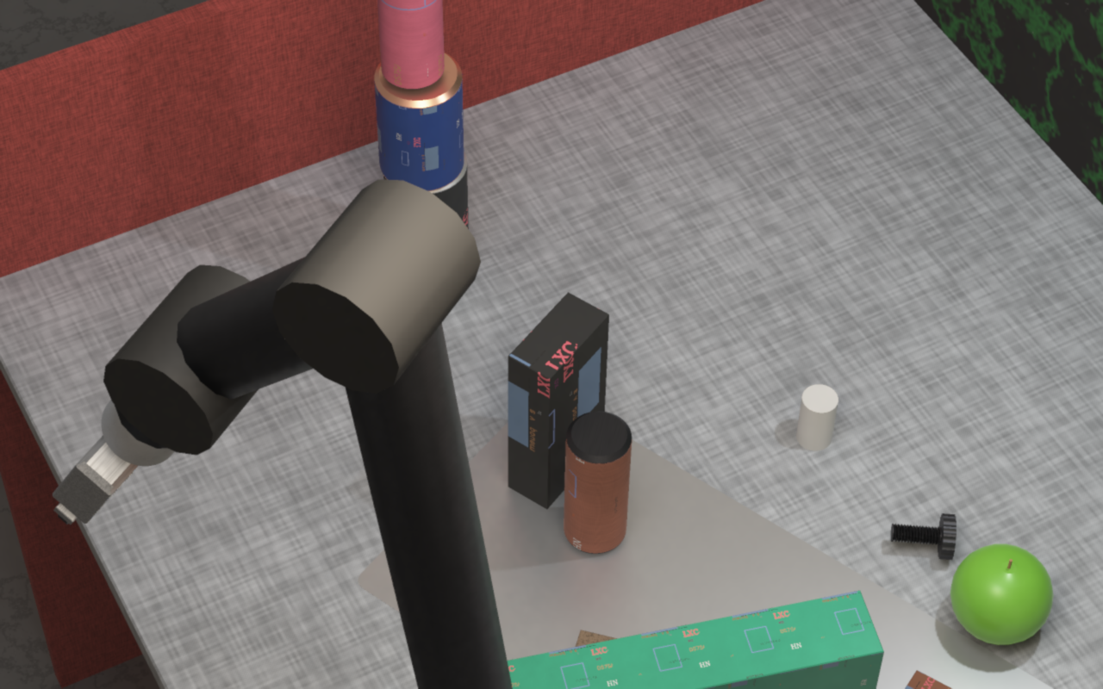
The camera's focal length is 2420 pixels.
Is the camera more than 12 feet away from the box at (x=553, y=394)? Reply YES or NO.
NO.
What distance is the bolt at (x=930, y=535) from the camera at, in feet? Round it. Number only.
7
how far past point (x=380, y=305) is the can at (x=421, y=129), depth-wise
Report lengths in feet. Round it. Number only.
3
depth of point (x=90, y=224)
Report lengths in feet. Round it. Number only.
7
Point (x=69, y=521) or point (x=975, y=241): which one is nearer the camera?
point (x=69, y=521)
